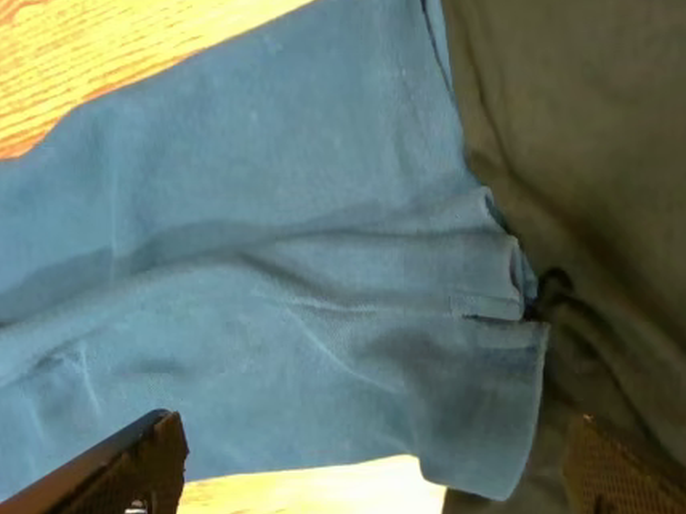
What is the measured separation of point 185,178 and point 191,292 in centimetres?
5.4

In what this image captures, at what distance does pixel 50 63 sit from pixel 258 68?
0.114 m

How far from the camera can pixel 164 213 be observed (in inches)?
10.17

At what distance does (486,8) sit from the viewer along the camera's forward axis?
197 millimetres

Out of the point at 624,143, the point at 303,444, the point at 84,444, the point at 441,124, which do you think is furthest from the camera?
the point at 84,444

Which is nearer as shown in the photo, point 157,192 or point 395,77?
point 395,77

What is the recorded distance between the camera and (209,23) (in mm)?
238

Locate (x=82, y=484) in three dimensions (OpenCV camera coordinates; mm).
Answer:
(-32, 28, 67)

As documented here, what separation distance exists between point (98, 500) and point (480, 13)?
0.654 feet

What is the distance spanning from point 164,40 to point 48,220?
113mm

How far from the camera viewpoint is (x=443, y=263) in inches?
8.44

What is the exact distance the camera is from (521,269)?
0.203 m

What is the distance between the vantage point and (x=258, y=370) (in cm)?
24.8

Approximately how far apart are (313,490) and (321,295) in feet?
0.332

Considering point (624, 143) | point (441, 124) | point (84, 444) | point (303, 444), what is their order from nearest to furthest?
point (624, 143) < point (441, 124) < point (303, 444) < point (84, 444)

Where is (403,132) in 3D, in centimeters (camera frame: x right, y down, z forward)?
(2.6, -5.3, 21.9)

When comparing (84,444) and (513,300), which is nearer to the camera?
(513,300)

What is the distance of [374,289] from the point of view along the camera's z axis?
0.739 ft

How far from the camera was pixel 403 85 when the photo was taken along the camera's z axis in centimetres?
21.6

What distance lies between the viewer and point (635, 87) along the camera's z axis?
182mm

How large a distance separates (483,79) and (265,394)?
0.563 ft

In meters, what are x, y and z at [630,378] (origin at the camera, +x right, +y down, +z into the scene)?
(0.110, 0.046, 0.192)

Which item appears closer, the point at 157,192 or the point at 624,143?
the point at 624,143
